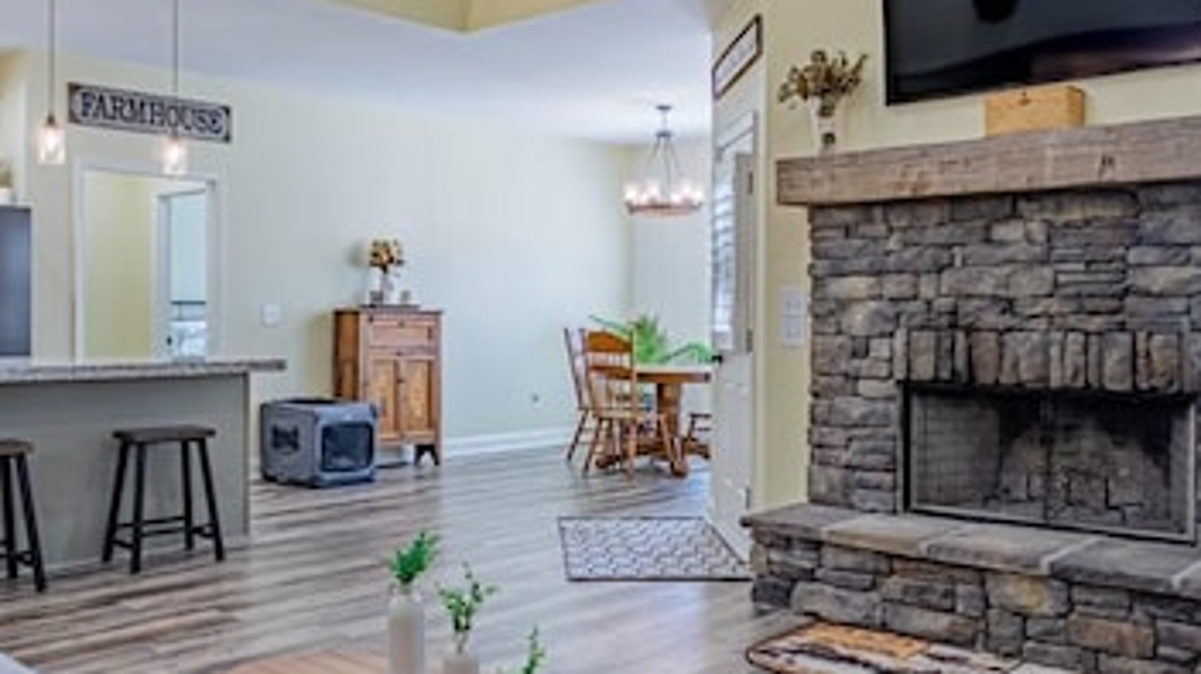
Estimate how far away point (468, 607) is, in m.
2.17
